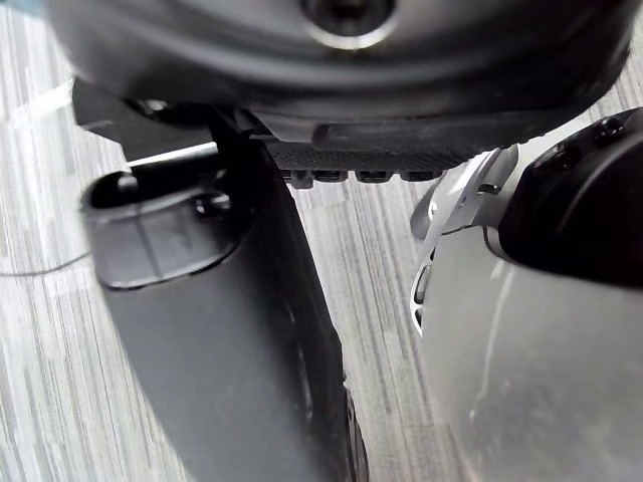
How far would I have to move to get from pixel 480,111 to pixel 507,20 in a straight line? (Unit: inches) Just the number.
0.6
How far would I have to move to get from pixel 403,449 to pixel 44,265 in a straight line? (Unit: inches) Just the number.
43.3
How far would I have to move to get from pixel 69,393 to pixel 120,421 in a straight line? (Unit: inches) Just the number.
7.8
